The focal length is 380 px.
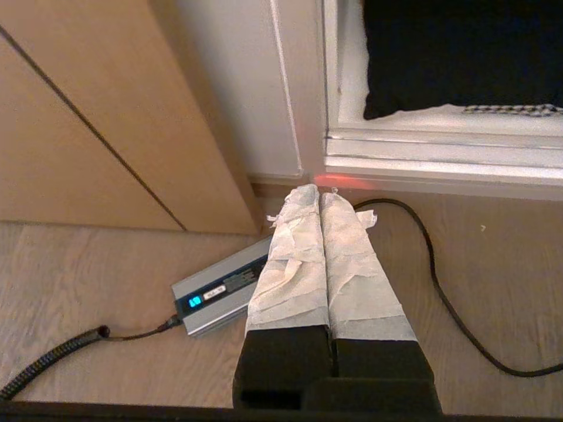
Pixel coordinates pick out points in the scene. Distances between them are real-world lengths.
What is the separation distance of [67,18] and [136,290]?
583 millimetres

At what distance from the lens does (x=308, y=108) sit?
0.622m

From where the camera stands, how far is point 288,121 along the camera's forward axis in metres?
0.654

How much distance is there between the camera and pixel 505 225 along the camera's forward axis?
77.6 cm

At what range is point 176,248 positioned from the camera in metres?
0.836

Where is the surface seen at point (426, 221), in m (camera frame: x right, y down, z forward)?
(0.300, 0.021, 0.798)

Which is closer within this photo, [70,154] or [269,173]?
[70,154]

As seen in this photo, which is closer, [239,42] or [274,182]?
[239,42]

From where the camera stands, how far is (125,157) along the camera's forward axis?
0.563 m

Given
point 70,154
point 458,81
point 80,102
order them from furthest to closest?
point 458,81 > point 70,154 > point 80,102

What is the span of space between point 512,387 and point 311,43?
2.128 ft

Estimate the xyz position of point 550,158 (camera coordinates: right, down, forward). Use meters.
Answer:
(0.520, -0.102, 0.746)

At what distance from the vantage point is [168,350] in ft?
2.448

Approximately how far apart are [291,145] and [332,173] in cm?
14.3

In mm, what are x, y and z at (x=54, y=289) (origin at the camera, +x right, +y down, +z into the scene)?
(-495, 172, 826)

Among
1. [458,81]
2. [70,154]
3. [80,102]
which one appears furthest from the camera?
[458,81]

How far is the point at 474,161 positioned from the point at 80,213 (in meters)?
0.807

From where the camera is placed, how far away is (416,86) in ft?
2.473

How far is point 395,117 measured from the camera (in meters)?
0.804

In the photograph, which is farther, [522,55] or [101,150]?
[522,55]

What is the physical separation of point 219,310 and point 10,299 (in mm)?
490

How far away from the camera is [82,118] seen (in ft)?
1.583

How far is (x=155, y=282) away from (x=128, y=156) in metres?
0.345
